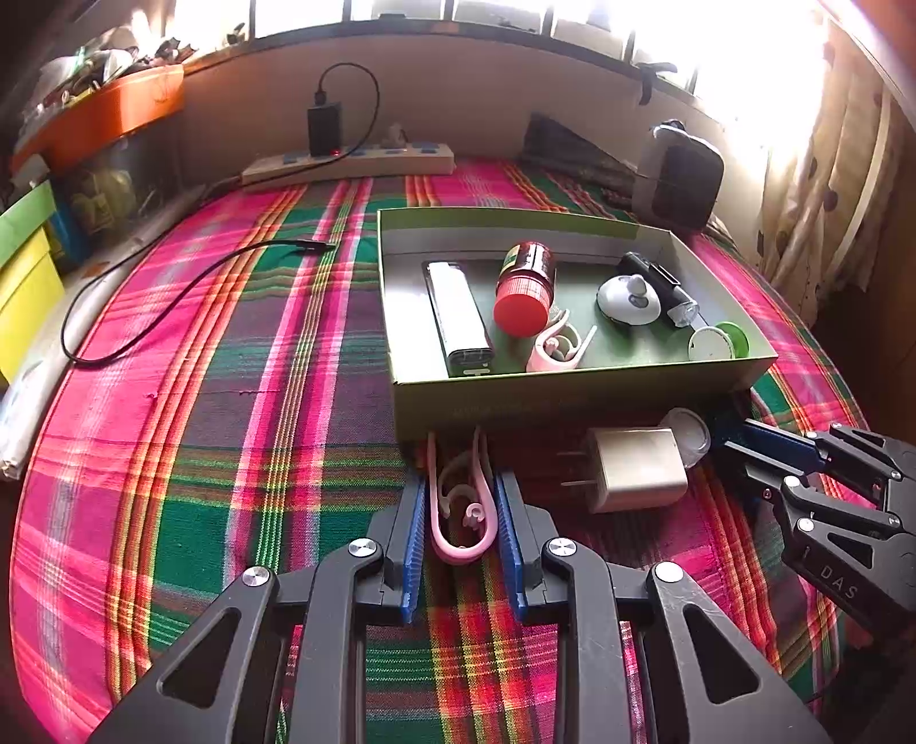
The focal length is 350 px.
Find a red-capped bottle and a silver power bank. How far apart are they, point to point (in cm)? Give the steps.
Red-capped bottle: at (526, 286), depth ≈ 16.3 cm
Silver power bank: at (458, 315), depth ≈ 17.5 cm
Offset across the image ≈ 3.5 cm
Depth offset = 17.5 − 16.3 = 1.2 cm
Total distance = √(offset across the image² + depth offset²) = √(3.5² + 1.2²) = 3.7 cm
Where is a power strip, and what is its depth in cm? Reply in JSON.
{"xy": [349, 163], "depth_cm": 32.7}
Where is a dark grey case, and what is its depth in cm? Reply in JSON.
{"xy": [681, 177], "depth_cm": 29.0}
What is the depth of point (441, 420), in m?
0.130
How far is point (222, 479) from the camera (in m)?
0.118
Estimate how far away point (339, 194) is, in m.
0.303
